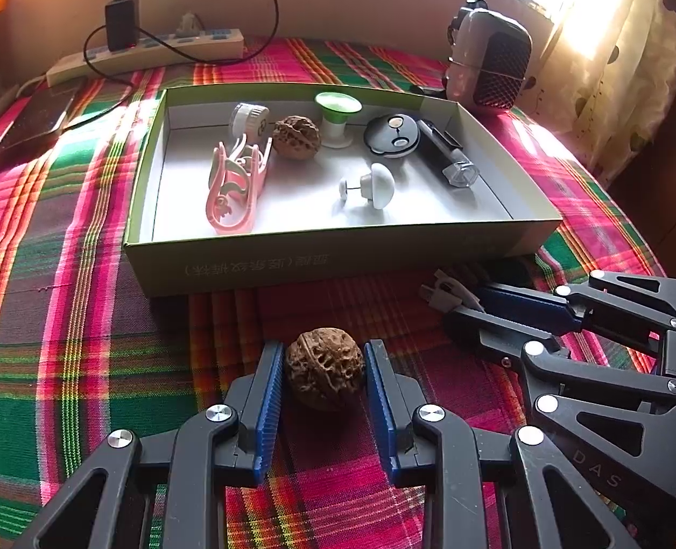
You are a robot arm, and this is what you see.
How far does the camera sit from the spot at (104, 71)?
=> Its depth is about 0.255 metres.
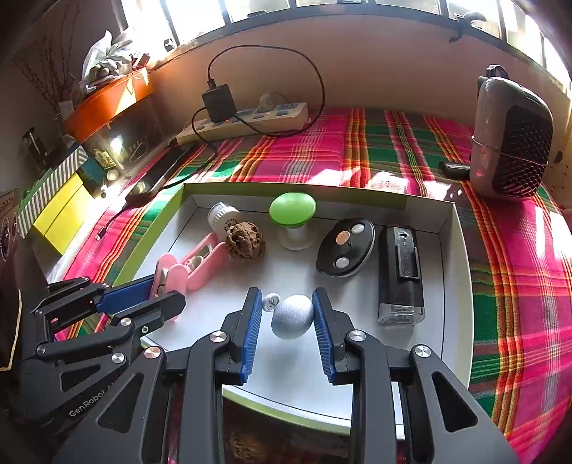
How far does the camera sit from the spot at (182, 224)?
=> Its depth is about 0.206 metres.
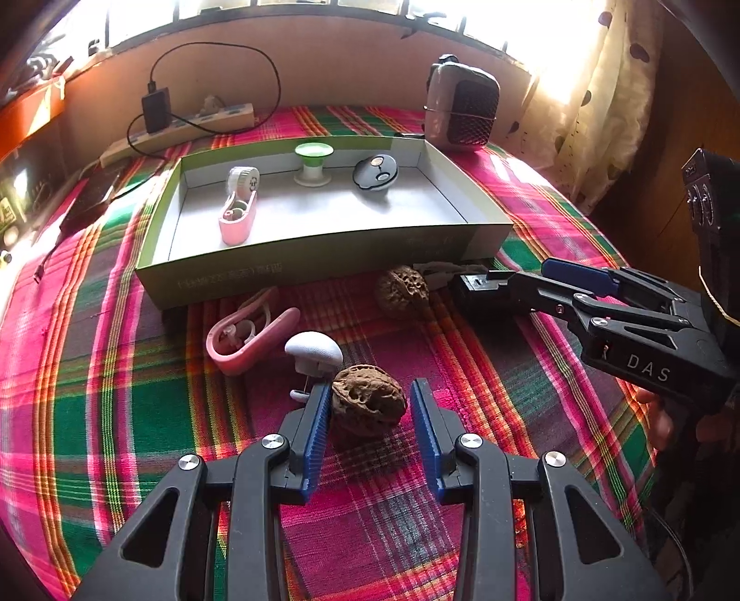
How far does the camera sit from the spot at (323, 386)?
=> Its depth is about 0.109 metres.
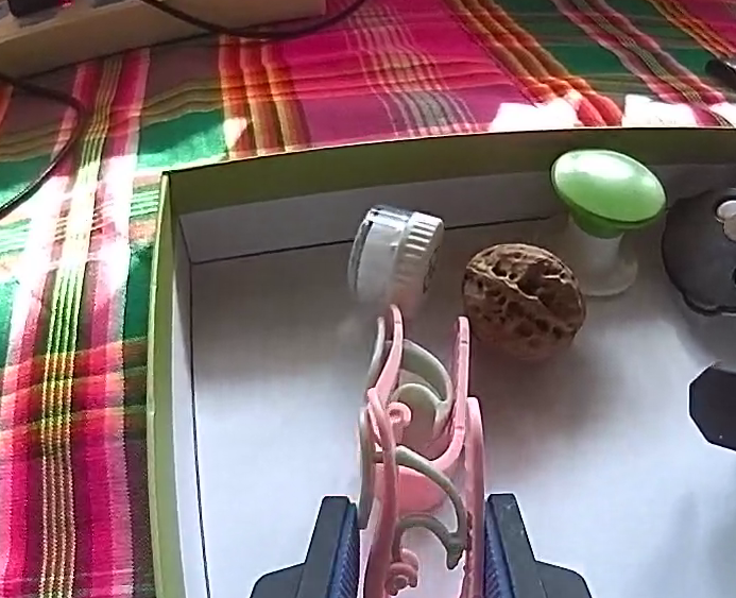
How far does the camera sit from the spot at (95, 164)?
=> Its depth is about 0.233 metres.
